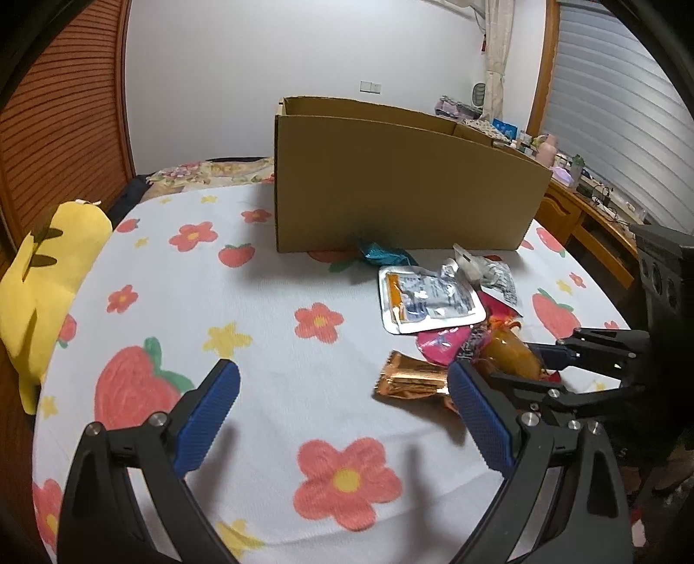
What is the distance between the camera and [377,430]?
5.22 inches

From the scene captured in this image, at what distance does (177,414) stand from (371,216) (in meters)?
0.205

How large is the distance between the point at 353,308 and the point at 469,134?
36.5 cm

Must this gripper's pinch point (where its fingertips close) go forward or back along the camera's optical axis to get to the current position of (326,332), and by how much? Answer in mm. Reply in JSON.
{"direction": "forward", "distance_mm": 48}

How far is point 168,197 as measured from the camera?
0.996ft

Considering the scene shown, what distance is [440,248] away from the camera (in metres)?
0.272

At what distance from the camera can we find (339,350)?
17.0 centimetres

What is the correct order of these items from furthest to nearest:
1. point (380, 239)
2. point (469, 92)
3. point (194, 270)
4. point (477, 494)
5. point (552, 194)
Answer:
point (469, 92)
point (552, 194)
point (380, 239)
point (194, 270)
point (477, 494)

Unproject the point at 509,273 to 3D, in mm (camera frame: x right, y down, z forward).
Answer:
(169, -15, 237)

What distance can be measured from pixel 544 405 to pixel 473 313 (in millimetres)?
98

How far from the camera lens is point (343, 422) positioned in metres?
0.134

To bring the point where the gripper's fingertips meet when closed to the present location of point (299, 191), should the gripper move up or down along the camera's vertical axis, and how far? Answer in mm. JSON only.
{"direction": "up", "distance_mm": 109}

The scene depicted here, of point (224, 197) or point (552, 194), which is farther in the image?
point (552, 194)

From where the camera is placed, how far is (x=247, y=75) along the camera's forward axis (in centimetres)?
131.6

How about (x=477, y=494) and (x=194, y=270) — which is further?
(x=194, y=270)

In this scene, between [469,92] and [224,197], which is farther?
[469,92]

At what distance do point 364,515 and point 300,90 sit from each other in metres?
2.121

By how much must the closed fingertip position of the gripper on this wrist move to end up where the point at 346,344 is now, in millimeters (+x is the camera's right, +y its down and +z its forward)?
(1, 2, 43)

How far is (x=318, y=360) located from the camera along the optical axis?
0.532 feet

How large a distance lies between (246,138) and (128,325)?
1.978 meters

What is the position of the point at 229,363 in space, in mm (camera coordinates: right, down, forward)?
(-48, 31, 101)

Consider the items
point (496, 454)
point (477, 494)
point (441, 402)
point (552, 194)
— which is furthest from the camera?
point (552, 194)

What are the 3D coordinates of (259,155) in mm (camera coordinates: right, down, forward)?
(-656, -1017, 1793)

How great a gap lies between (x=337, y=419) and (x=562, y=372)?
0.198 m

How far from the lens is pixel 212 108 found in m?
1.405

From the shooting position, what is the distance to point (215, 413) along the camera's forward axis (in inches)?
3.22

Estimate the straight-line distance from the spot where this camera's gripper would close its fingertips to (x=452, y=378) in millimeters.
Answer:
54
